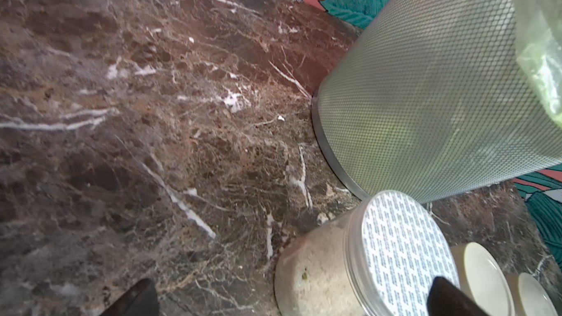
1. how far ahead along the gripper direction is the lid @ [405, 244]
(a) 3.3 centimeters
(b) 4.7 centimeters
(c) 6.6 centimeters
c
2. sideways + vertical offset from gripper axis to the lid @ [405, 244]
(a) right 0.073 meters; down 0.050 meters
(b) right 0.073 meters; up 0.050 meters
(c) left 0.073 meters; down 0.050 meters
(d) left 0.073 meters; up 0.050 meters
a
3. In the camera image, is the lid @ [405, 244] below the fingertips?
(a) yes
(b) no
b
